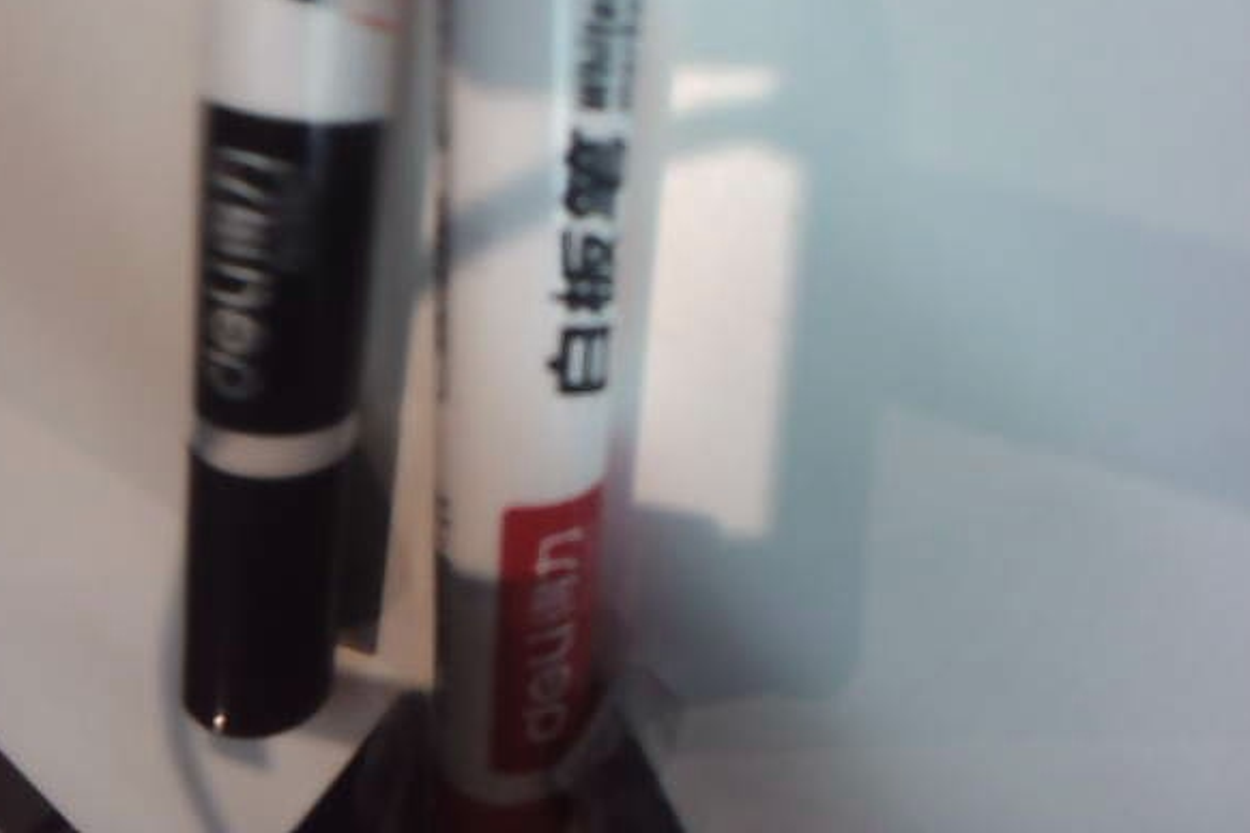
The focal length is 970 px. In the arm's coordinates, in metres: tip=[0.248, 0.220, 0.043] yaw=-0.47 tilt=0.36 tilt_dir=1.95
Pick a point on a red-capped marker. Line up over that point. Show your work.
Red-capped marker: at (538, 361)
Spot straight below the gripper: (511, 694)
Error right in the image ≈ 0.006 m
Error up in the image ≈ 0.038 m
Image right, in the arm's axes = (cos(yaw), sin(yaw)) = (cos(-0.47), sin(-0.47)) = (0.892, -0.453)
Image up, in the arm's axes = (-sin(yaw), cos(yaw)) = (0.453, 0.892)
Move = error right × image right + error up × image up = 0.006 × (0.892, -0.453) + 0.038 × (0.453, 0.892) = (0.023, 0.031) m
New position = tip + move = (0.248, 0.220) + (0.023, 0.031) = (0.271, 0.251) m
Distance to move = √(0.023² + 0.031²) = 0.039 m
Lined up to begin with (within 0.02 m)? 0.039 ≥ 0.02, so no
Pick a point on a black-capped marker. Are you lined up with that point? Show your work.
Black-capped marker: at (286, 342)
Spot straight below the gripper: (511, 694)
Error right in the image ≈ -0.016 m
Error up in the image ≈ 0.038 m
Image right, in the arm's axes = (cos(yaw), sin(yaw)) = (cos(-0.47), sin(-0.47)) = (0.892, -0.453)
Image up, in the arm's axes = (-sin(yaw), cos(yaw)) = (0.453, 0.892)
Move = error right × image right + error up × image up = -0.016 × (0.892, -0.453) + 0.038 × (0.453, 0.892) = (0.003, 0.041) m
New position = tip + move = (0.248, 0.220) + (0.003, 0.041) = (0.251, 0.261) m
Distance to move = √(0.003² + 0.041²) = 0.041 m
Lined up (within 0.02 m)? 0.041 ≥ 0.02, so no
